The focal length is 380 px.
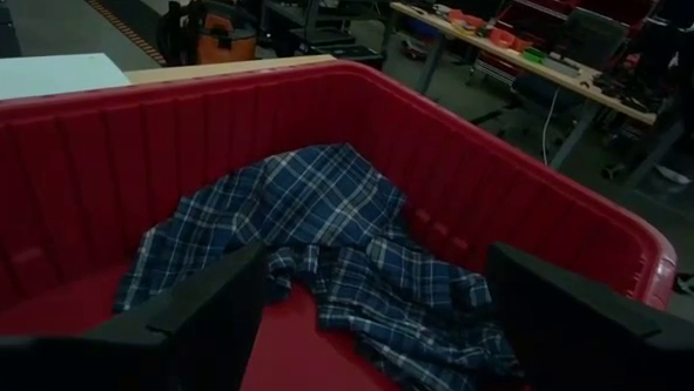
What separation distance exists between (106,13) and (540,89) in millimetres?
3387

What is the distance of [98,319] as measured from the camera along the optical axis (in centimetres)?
36.9

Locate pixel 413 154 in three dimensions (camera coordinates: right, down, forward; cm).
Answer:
(8.9, -5.5, 50.8)

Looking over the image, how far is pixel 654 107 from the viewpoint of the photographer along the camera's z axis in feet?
6.469

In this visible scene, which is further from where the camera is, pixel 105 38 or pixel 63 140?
pixel 105 38

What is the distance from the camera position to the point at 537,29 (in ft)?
10.979

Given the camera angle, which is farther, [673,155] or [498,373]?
[673,155]

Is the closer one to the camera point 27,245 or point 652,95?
point 27,245

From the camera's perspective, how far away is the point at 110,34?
272.3 centimetres

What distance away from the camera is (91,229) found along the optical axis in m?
0.374

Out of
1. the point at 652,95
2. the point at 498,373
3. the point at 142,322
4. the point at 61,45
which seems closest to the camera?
the point at 142,322

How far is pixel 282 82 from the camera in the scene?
452 mm

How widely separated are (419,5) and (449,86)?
1.159 meters

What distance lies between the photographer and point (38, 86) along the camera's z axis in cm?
58.2

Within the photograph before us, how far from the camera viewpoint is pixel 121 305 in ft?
1.248

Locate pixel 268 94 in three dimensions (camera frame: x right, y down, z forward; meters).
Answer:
(-0.092, -0.118, 0.444)

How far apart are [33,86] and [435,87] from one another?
3.420 meters

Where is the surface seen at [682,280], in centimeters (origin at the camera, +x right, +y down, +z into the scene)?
(184.6, 46.5, 205.5)

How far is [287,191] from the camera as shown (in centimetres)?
46.1

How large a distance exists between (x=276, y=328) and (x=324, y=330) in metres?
0.053

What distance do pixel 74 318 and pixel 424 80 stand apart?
9.819 feet

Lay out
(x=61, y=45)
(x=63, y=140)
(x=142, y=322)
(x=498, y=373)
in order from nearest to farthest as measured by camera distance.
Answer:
(x=142, y=322) < (x=63, y=140) < (x=498, y=373) < (x=61, y=45)

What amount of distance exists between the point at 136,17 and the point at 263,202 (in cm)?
340.6
